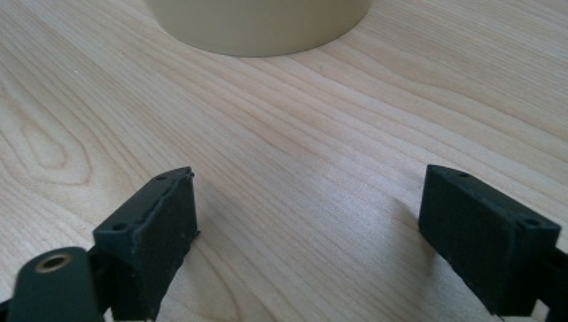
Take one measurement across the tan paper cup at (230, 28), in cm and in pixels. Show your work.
Real size ≈ 9.6 cm
Opposite edges: (162, 28), (351, 28)
Size in the image = 351 - 162 = 189 px
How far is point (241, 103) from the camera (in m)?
0.128
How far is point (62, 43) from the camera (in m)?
0.146
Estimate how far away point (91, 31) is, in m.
0.151
